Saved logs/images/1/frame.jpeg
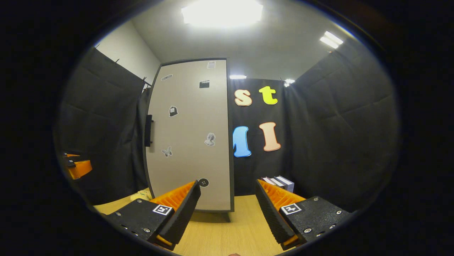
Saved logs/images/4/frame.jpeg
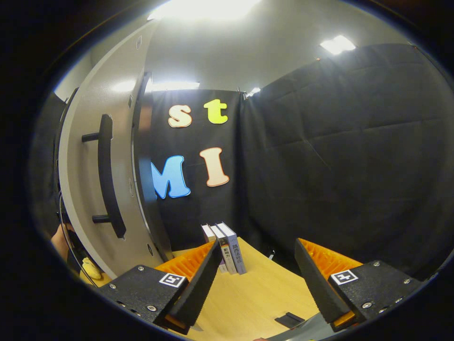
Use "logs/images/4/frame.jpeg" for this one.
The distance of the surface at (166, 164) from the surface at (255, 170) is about 23.6 inches.
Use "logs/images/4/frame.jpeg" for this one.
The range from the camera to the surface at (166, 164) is 37.3 inches.
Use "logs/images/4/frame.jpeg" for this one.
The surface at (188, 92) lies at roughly 43.4 inches from the camera.
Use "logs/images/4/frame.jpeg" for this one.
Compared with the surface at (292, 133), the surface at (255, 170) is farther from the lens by 9.5 inches.
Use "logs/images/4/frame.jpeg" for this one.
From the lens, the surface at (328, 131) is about 22.6 inches away.
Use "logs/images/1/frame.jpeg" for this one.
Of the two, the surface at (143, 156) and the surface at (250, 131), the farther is the surface at (250, 131).
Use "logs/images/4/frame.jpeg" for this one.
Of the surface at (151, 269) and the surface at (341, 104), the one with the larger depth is the surface at (341, 104).
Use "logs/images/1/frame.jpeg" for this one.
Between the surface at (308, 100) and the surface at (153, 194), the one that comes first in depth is the surface at (153, 194).
